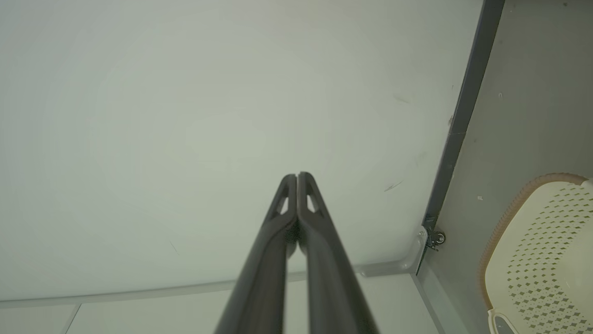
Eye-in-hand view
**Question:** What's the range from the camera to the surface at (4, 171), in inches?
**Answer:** 22.0 in

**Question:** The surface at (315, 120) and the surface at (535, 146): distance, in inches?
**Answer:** 16.5 in

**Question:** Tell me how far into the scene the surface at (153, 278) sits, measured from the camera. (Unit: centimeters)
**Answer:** 83.5 cm

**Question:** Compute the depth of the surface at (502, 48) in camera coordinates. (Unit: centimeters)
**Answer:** 51.3 cm

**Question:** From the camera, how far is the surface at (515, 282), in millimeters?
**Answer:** 433 mm

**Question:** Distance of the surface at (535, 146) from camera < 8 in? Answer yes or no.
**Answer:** No

